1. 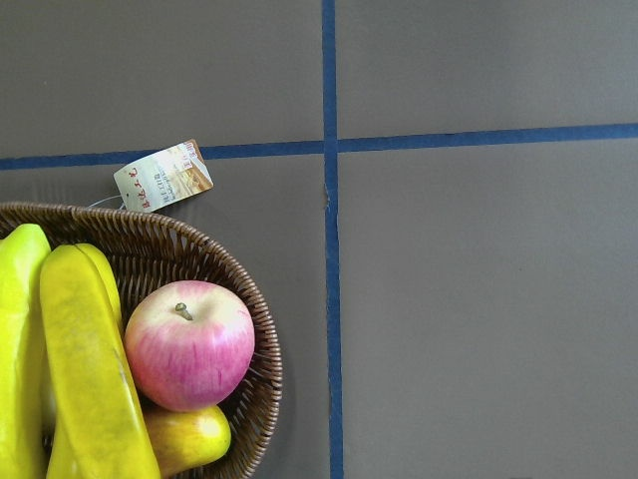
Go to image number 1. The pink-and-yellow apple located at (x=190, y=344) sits 27.6 cm from the camera.
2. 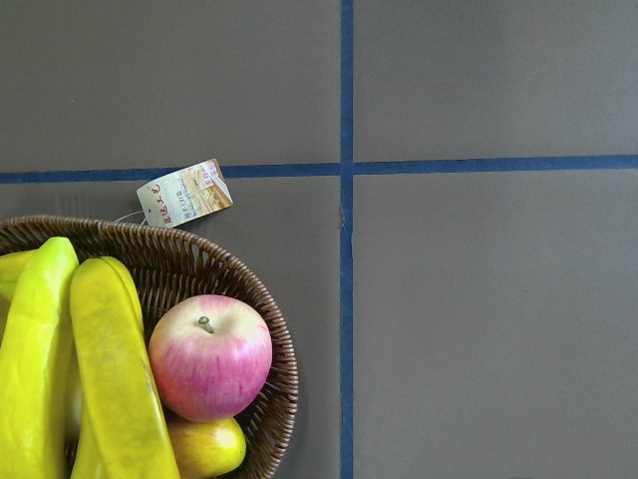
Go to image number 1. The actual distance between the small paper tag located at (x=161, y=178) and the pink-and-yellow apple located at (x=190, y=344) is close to 14.8 cm.
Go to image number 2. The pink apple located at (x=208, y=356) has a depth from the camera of 28.7 cm.
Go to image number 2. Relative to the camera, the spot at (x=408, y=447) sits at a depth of 35.5 cm.
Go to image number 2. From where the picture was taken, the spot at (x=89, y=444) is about 28.1 cm away.
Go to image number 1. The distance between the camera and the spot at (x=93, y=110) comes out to 38.0 cm.
